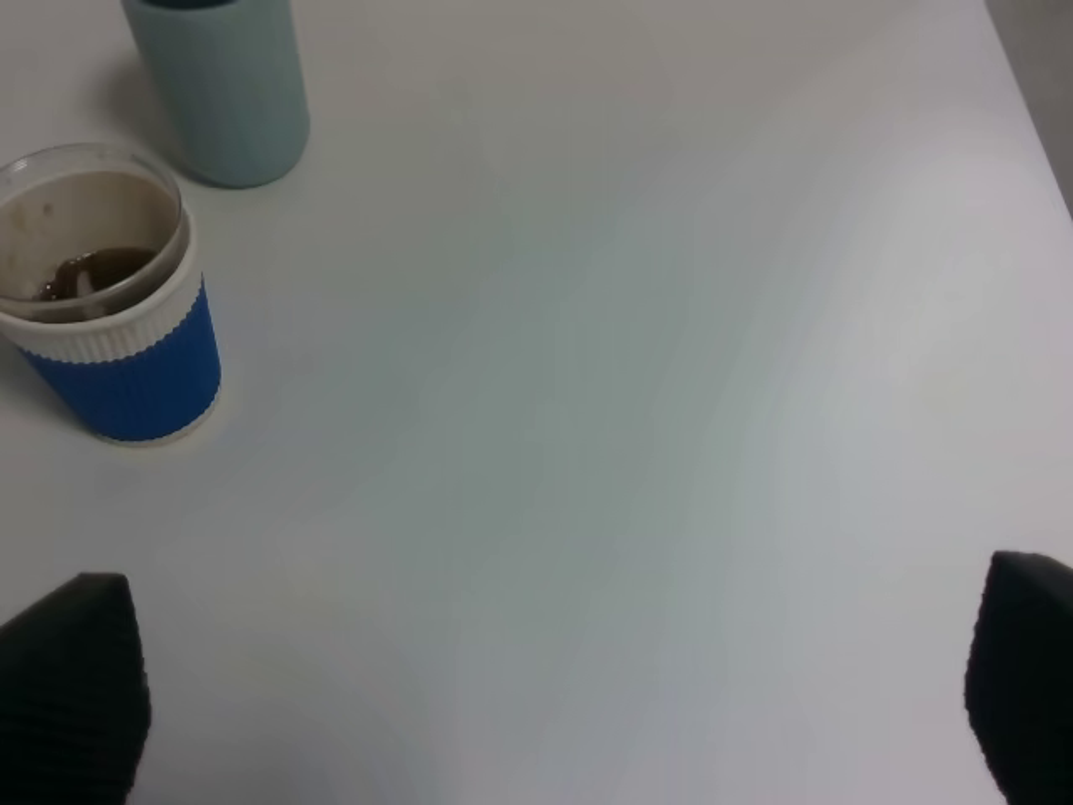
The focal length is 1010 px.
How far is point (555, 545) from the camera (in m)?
0.369
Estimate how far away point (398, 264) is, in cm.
45.1
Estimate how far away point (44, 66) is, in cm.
51.6
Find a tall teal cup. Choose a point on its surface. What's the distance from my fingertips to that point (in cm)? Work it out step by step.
Where the fingertips would meet: pixel (572, 668), depth ≈ 12.0 cm
Tall teal cup: pixel (222, 57), depth ≈ 39.8 cm
Ahead = object depth − fingertip depth = 39.8 − 12.0 = 27.8 cm
Right of the fingertips ≈ -12.6 cm
Down from the fingertips ≈ -16.8 cm
Total distance = √(ahead² + right² + down²) = √(27.8² + (-12.6)² + (-16.8)²) = 34.8 cm
